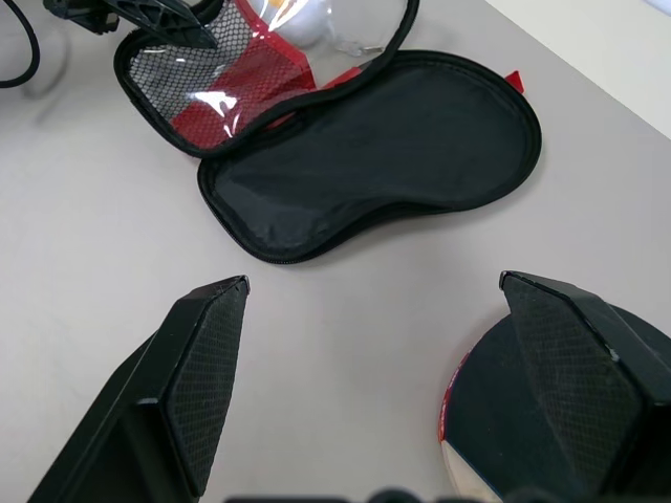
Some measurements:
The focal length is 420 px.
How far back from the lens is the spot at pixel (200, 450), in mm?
72 mm

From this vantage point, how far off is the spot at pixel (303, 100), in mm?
313 mm

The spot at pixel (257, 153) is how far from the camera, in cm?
29 cm

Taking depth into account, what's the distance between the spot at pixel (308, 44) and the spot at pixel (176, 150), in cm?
16 cm

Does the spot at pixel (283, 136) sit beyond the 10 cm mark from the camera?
yes

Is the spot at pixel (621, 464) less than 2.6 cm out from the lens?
no

